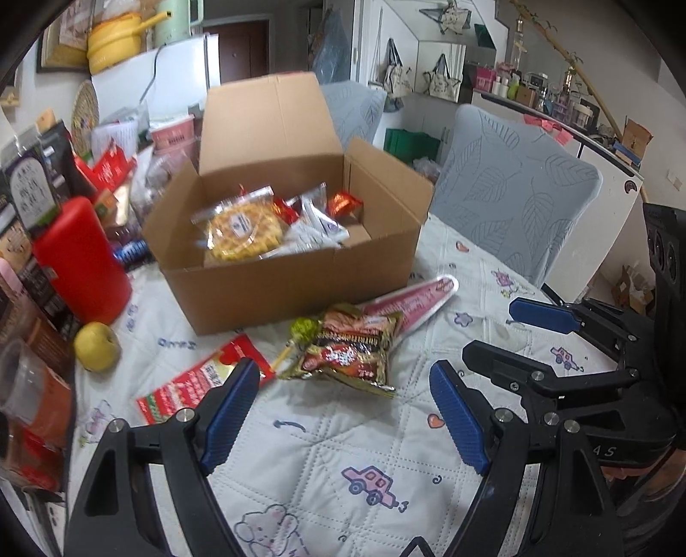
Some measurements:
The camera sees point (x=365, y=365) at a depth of 18 centimetres.
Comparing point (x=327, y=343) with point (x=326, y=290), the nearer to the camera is point (x=327, y=343).
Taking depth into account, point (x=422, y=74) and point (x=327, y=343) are 251 centimetres apart.
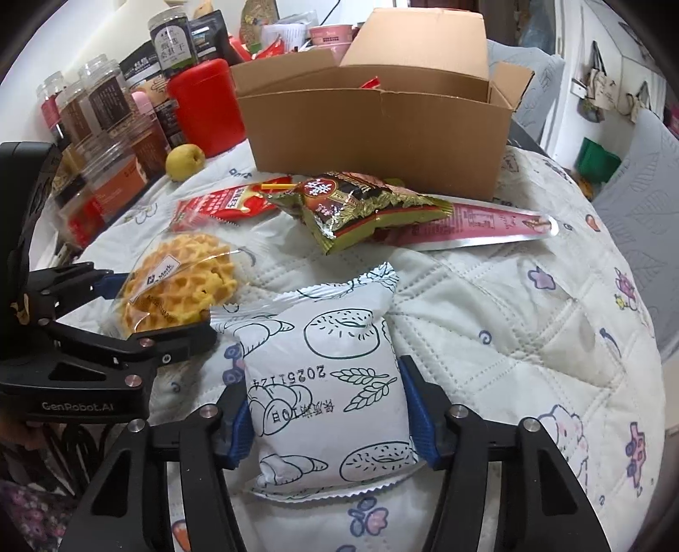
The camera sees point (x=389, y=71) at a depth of 28 centimetres.
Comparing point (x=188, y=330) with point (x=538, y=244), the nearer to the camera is point (x=188, y=330).
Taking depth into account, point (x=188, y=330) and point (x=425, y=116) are 19 centimetres apart.
